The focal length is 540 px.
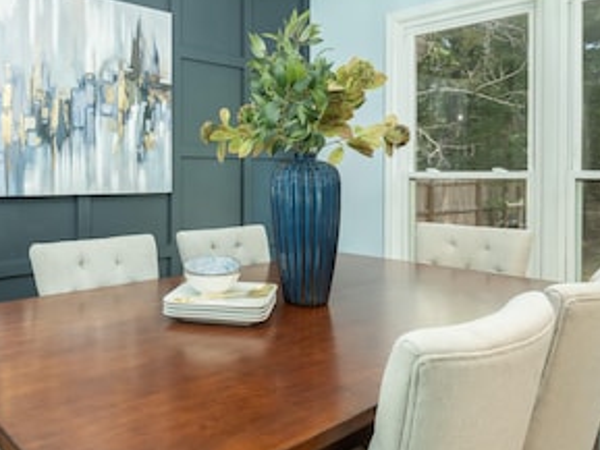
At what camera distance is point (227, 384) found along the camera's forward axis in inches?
39.9

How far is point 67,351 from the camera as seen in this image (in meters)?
1.13

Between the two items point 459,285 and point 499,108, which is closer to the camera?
point 459,285

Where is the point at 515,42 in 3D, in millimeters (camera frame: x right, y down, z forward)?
(1177, -1040, 3222)

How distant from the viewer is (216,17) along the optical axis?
3.37m

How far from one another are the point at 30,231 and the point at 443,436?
2331mm

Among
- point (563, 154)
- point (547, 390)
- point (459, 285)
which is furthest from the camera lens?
point (563, 154)

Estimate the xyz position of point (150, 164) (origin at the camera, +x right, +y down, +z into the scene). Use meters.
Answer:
(-0.86, -0.35, 2.98)

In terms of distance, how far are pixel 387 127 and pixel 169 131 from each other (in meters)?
1.78

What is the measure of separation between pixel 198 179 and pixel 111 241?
4.61 feet

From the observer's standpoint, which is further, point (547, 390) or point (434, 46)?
point (434, 46)

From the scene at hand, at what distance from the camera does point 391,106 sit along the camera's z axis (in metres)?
3.69

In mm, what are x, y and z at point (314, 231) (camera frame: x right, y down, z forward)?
(28, 12, 1567)

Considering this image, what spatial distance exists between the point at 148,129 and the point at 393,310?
190 centimetres

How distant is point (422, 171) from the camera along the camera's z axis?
12.0 feet

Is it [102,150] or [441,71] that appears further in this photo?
[441,71]

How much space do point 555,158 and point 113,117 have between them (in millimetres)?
2333

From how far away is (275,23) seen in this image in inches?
150

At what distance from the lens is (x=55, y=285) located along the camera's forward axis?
5.94 ft

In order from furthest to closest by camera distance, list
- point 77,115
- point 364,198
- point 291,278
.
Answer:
point 364,198, point 77,115, point 291,278

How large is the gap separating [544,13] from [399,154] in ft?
3.68

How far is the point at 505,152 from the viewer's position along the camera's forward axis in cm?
331

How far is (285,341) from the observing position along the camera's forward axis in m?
1.29
